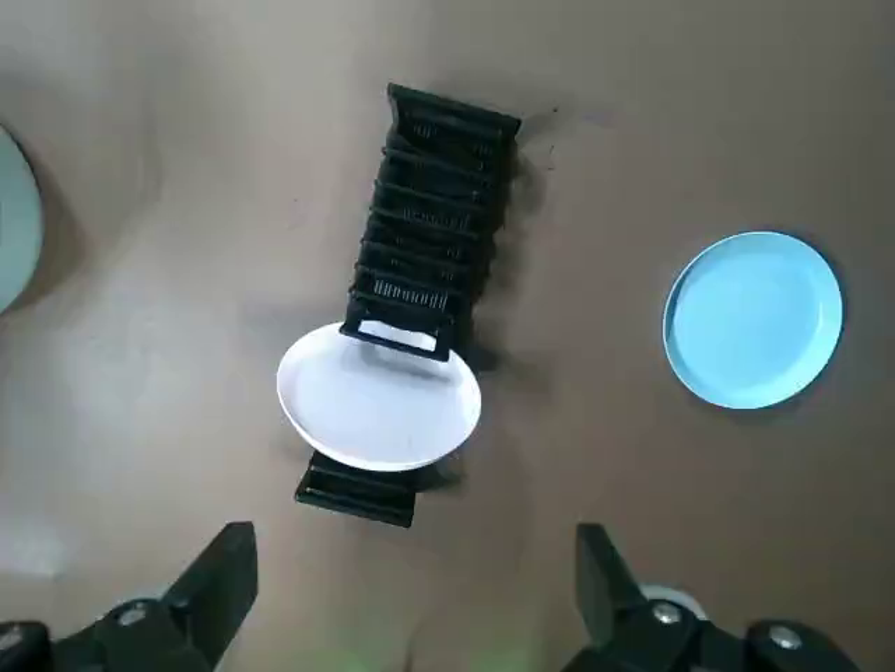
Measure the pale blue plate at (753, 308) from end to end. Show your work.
Real span ≈ 18.7 cm
Opposite edges: (686, 386), (819, 253)
Span in pixels = √((819 - 686)² + (386 - 253)²) = 188 px
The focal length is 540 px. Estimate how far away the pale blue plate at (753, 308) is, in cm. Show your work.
Distance from the camera = focal length · real span / span in pixels = 540 · 18.7 / 188 = 53.7 cm
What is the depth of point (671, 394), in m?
0.588
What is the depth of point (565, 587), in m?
0.632
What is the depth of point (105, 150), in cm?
54.3
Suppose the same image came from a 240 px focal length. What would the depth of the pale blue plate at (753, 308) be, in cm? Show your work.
Distance from the camera = focal length · real span / span in pixels = 240 · 18.7 / 188 = 23.9 cm
